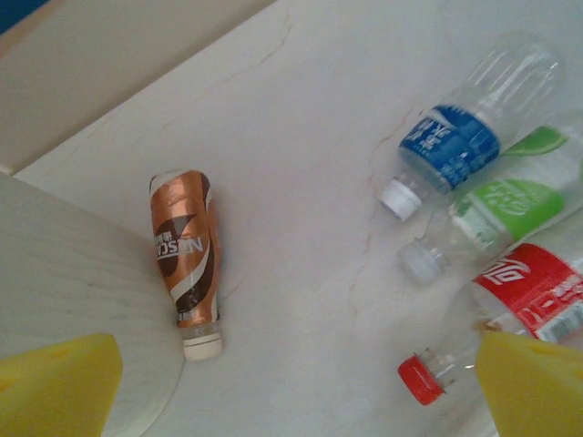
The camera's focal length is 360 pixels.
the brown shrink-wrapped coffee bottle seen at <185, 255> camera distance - 0.302 m
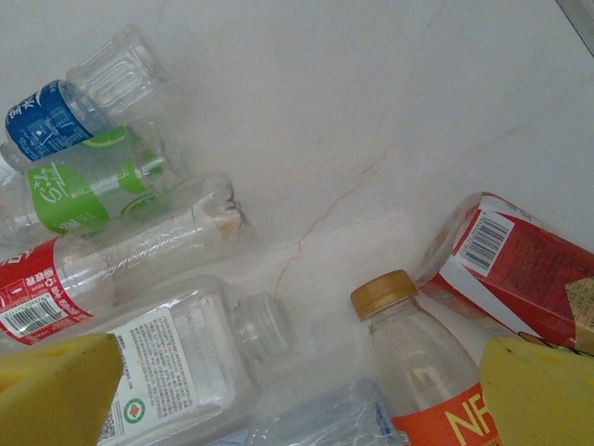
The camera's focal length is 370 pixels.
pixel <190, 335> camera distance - 0.214 m
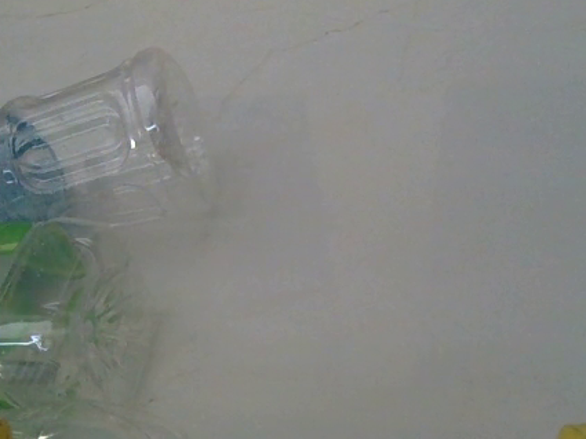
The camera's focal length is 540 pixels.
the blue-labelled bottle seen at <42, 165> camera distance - 0.186 m
